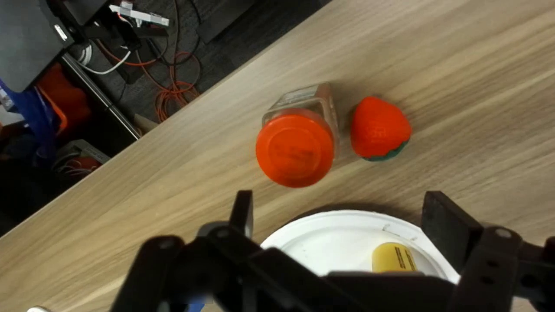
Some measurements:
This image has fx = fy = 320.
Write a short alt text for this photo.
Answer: A robot gripper above a wooden table with an orange-capped jar, a toy strawberry and a white plate.
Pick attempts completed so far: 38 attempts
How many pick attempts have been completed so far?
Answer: 38 attempts
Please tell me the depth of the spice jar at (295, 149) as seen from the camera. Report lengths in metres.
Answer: approx. 0.173 metres
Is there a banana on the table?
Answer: No, there isn't one.
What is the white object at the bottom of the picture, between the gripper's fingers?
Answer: It is a round white plate with a yellow item on it.
